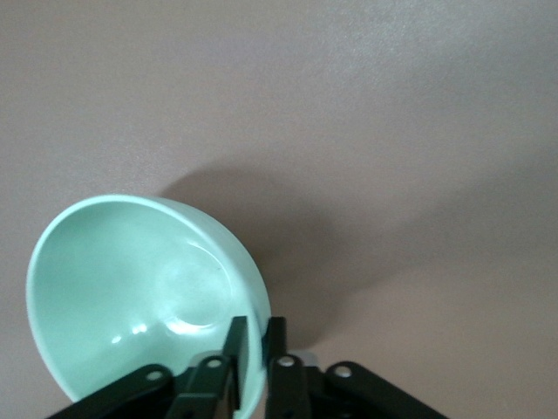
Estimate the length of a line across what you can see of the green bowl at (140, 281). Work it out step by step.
Real size: about 12.4 cm
Edge pixels: (27, 290), (269, 314)
Apparent size = sqrt((269 - 27)^2 + (314 - 290)^2) = 243 px
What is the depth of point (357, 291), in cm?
21.3
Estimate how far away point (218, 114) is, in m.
0.198
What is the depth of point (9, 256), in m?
0.230
